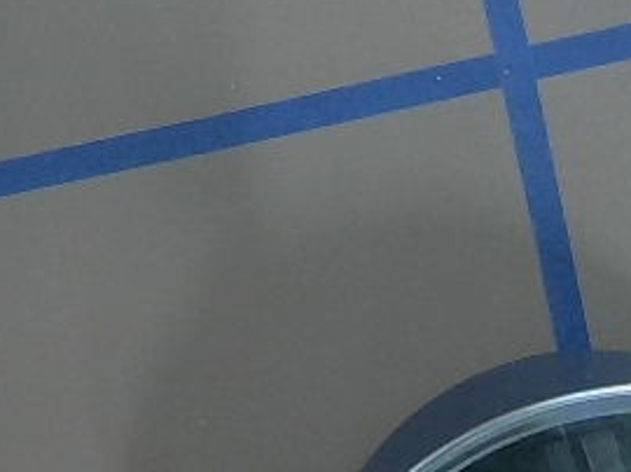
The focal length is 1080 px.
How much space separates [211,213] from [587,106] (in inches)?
4.52

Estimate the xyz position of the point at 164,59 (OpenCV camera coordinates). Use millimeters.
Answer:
(-43, -51, 320)

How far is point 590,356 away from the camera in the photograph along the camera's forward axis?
1.018ft

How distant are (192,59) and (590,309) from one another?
0.452 ft

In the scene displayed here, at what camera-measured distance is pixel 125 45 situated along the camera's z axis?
32.1cm

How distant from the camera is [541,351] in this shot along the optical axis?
318mm

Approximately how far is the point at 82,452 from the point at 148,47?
122 mm

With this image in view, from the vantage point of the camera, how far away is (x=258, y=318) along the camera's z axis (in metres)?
0.324

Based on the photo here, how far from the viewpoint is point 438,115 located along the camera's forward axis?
316mm

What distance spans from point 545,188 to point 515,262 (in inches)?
0.94

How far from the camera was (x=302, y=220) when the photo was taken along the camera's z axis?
0.321 m

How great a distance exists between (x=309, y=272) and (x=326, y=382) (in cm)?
3.3

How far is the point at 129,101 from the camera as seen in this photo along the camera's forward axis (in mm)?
322

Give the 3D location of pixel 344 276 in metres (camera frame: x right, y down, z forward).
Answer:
(0.009, 0.012, 0.321)

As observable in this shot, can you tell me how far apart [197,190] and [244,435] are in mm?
74

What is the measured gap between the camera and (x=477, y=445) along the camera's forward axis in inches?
9.41

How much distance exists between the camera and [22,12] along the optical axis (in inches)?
12.69

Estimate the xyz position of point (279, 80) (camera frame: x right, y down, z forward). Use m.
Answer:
(-0.010, -0.045, 0.318)
